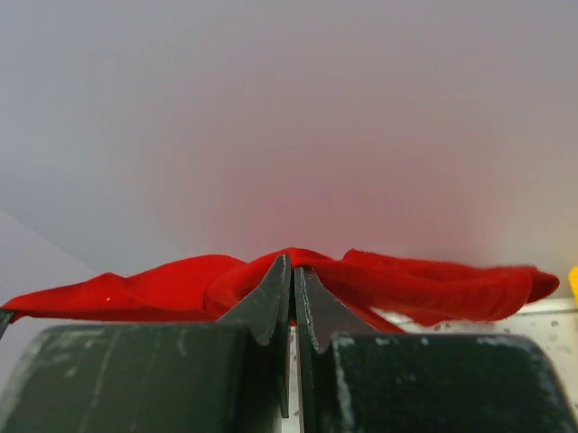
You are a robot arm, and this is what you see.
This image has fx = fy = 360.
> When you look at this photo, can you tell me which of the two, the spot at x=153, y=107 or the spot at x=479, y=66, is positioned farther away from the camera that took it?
spot at x=153, y=107
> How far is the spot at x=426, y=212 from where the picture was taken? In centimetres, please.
49.1
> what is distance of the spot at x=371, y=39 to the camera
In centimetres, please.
34.1
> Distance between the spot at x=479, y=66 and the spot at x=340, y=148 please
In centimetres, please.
17.0
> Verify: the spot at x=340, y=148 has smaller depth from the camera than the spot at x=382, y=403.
No.
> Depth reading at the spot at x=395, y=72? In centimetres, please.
35.9
